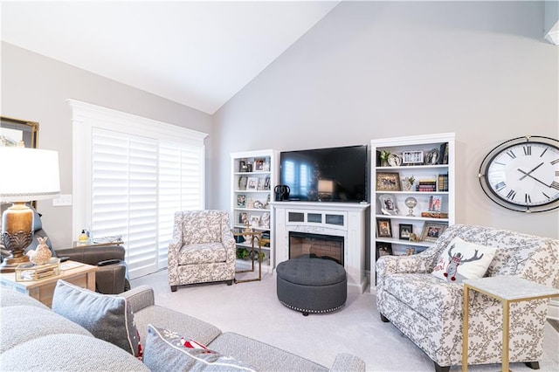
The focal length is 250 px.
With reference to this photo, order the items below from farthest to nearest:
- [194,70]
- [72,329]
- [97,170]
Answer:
[194,70] > [97,170] > [72,329]

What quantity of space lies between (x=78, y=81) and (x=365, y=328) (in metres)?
4.07

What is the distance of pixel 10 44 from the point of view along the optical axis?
8.05 feet

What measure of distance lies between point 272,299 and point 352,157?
79.6 inches

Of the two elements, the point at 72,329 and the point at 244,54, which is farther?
the point at 244,54

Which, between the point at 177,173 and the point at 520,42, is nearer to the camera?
the point at 520,42

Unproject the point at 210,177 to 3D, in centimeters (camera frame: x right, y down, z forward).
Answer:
(-131, -16, 480)

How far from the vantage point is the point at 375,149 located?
3.14 meters

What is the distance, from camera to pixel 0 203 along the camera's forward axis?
233 centimetres

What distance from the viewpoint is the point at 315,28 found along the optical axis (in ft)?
12.6

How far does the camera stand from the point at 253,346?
131 centimetres

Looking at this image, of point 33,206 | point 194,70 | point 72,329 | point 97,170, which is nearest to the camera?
point 72,329

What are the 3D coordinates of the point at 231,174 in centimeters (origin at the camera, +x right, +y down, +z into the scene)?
(-79, -20, 423)

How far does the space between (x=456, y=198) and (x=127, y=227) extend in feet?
13.7

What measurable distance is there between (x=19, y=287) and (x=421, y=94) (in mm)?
4158

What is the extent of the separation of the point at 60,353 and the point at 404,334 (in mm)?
2354

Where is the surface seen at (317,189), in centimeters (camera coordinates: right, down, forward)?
(54, 4, 360)

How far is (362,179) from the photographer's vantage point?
130 inches

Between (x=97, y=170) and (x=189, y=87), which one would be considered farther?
(x=189, y=87)

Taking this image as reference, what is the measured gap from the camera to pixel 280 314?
8.43ft

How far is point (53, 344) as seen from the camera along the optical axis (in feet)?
2.06

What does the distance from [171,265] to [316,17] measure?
156 inches

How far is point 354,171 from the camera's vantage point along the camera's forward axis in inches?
131
